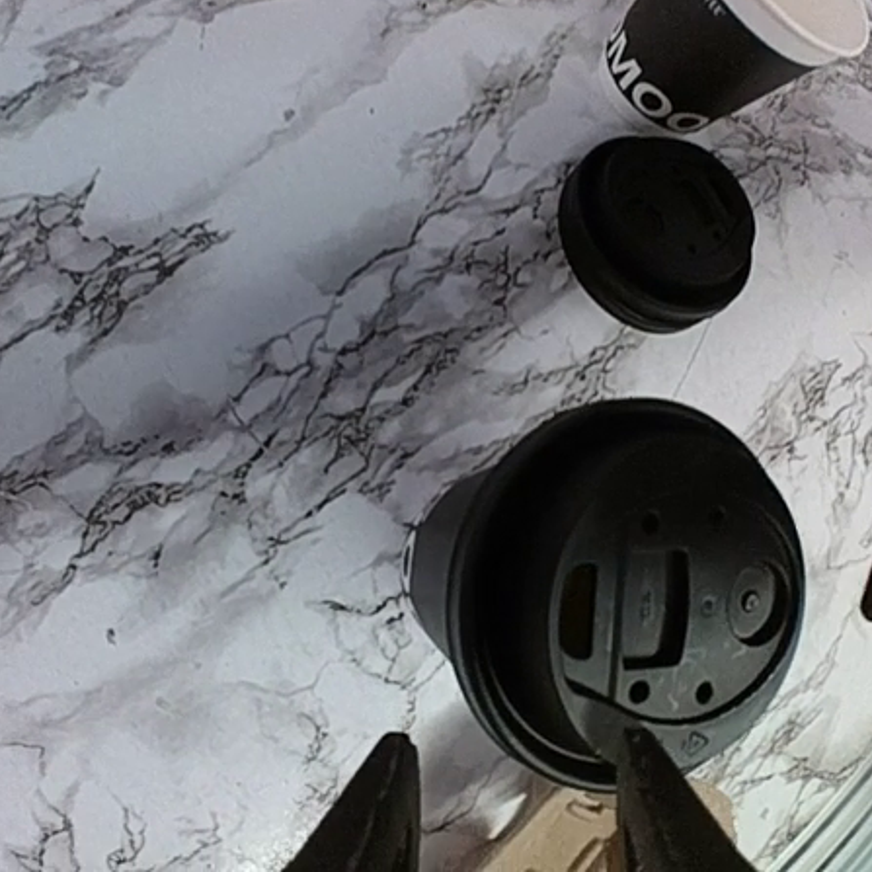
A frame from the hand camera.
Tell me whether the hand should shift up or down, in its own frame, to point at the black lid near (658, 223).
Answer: Move up.
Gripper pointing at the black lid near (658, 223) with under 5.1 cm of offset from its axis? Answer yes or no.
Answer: no
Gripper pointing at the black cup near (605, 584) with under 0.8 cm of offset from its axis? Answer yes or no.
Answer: no
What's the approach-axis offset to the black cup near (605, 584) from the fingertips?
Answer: Approx. 1.3 in.
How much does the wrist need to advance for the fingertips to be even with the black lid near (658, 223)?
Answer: The black lid near (658, 223): 8.0 in.
